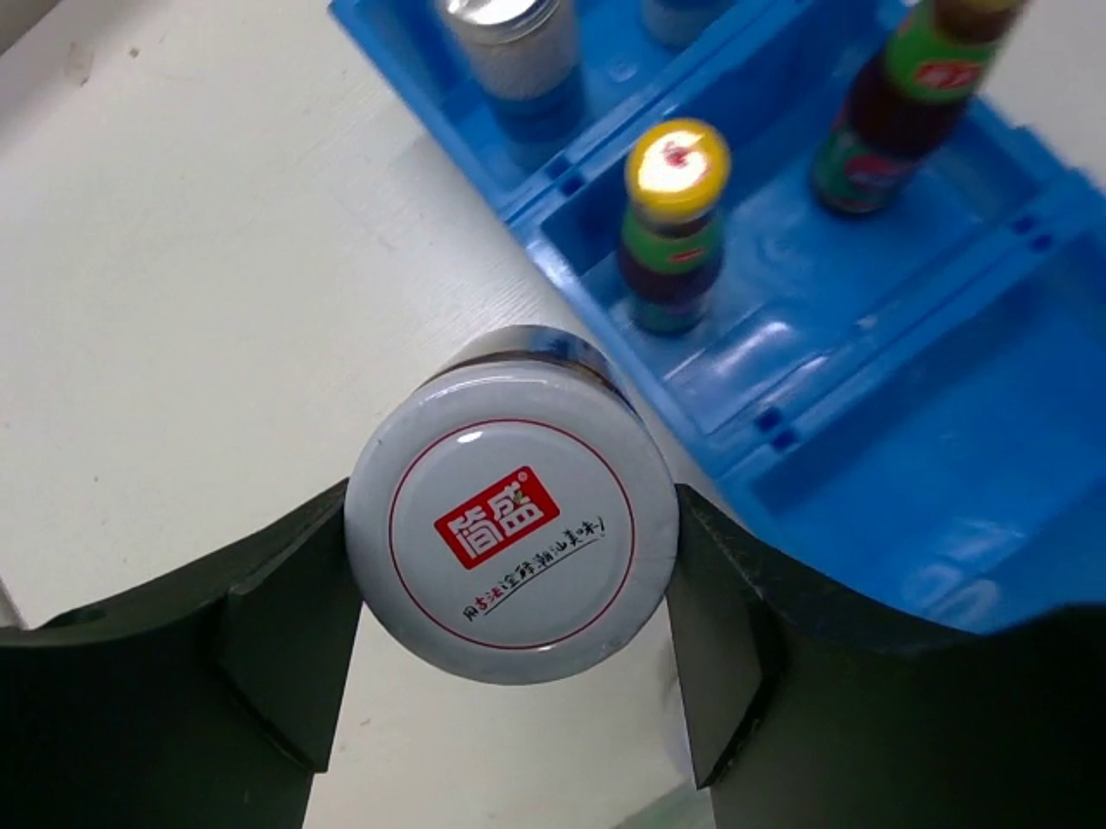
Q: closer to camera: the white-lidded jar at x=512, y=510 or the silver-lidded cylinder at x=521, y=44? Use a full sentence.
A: Of the white-lidded jar at x=512, y=510 and the silver-lidded cylinder at x=521, y=44, the one in front from the camera's view is the white-lidded jar.
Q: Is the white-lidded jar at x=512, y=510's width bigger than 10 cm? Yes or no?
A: No.
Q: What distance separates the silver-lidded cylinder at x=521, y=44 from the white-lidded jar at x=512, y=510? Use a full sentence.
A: The segment joining the silver-lidded cylinder at x=521, y=44 and the white-lidded jar at x=512, y=510 has a length of 25.6 cm.
